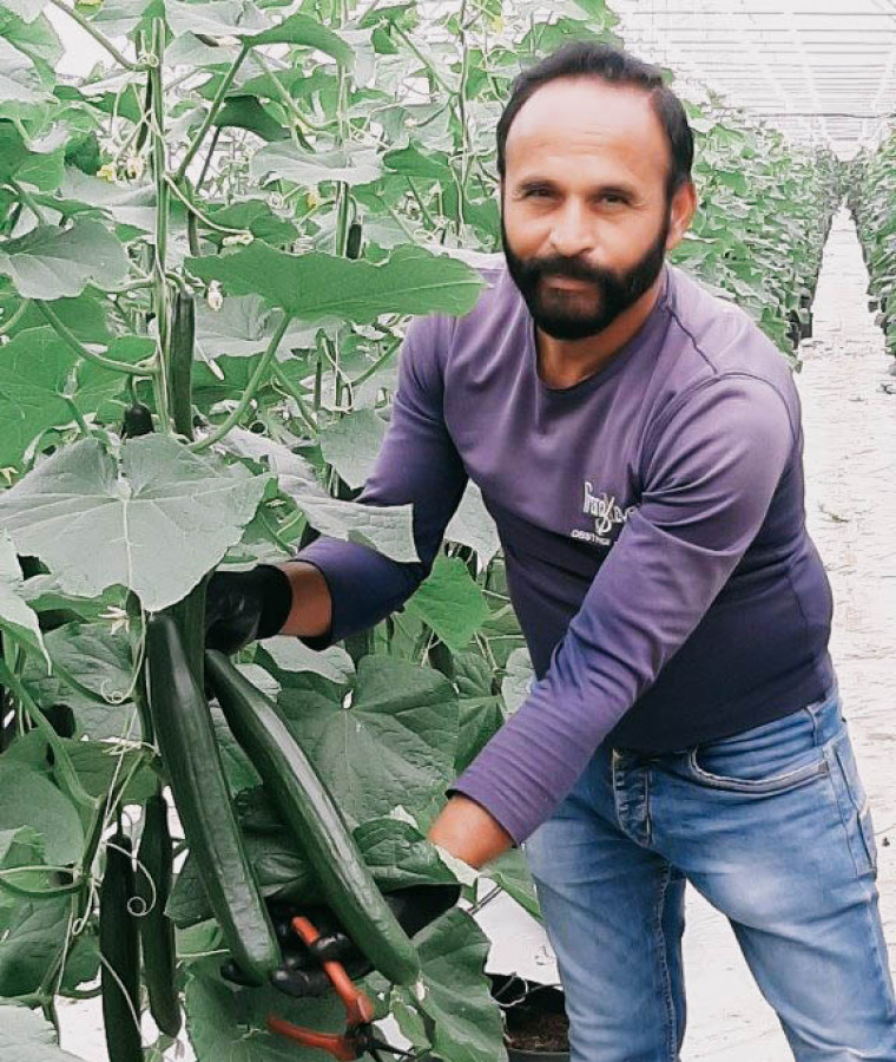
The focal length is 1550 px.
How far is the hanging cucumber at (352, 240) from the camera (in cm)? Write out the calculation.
Edge pixels: (356, 222), (351, 259)
Real size ≈ 4.4 cm
Size in the image = sqrt((356 - 351)^2 + (259 - 222)^2) = 37 px
Distance = focal length * real size / size in the image = 1550 * 4.4 / 37 = 184.3 cm
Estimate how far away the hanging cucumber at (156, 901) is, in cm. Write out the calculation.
Edge pixels: (150, 797), (164, 1035)
Real size ≈ 20.0 cm
Size in the image = sqrt((164 - 150)^2 + (1035 - 797)^2) = 238 px
Distance = focal length * real size / size in the image = 1550 * 20.0 / 238 = 130.3 cm
